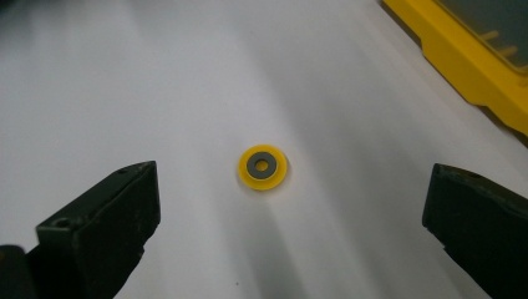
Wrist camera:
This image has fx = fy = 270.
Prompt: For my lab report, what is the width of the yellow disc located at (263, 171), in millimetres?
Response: 30 millimetres.

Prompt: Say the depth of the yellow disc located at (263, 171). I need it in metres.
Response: 0.163 metres.

